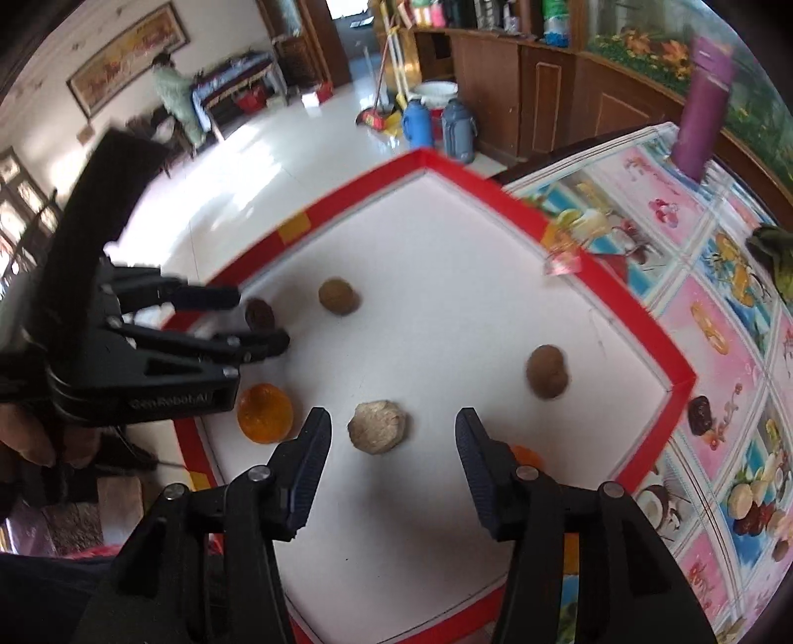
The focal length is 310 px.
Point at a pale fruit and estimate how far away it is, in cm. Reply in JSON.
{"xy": [377, 432], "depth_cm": 13.5}
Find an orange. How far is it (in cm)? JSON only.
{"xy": [264, 412], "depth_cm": 14.2}
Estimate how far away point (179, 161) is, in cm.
254.8
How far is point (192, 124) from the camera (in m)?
2.155
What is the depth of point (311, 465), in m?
0.090
